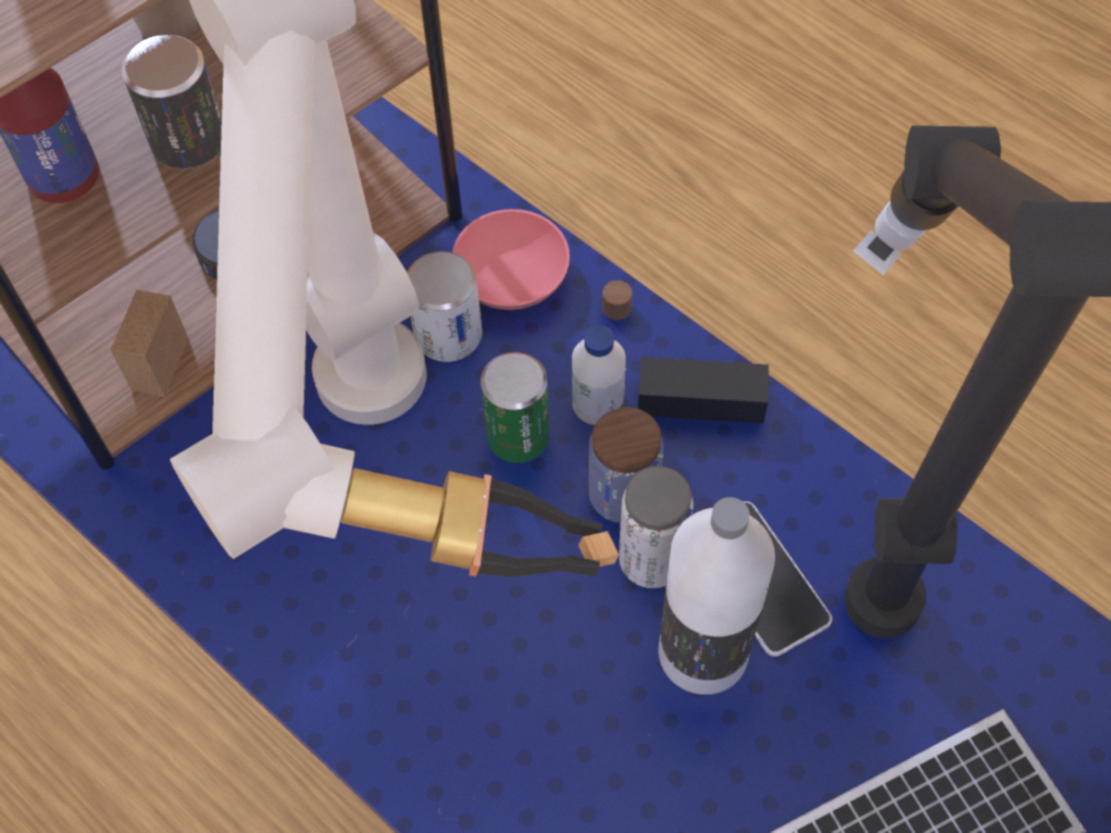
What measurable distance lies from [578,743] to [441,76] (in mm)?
675

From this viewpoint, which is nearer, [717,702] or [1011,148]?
[717,702]

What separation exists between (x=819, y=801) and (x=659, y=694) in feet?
0.588

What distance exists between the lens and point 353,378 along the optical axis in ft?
5.171

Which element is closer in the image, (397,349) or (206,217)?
(397,349)

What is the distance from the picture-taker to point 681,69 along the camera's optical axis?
3.081 meters

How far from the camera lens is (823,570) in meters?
1.523

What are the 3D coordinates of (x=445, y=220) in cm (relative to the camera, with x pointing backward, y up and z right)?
(-173.9, 22.5, -12.6)

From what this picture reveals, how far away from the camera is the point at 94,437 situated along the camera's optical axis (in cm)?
153.6

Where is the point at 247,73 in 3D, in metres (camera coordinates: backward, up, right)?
(-1.145, 0.259, -0.233)

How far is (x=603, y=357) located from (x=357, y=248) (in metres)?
0.276

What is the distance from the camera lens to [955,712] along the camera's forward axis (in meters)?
1.449

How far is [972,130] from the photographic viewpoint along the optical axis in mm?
1166

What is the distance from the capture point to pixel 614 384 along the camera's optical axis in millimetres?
1544

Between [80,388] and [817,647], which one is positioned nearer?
[817,647]

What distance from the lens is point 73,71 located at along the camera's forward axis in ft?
4.952

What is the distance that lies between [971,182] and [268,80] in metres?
0.523
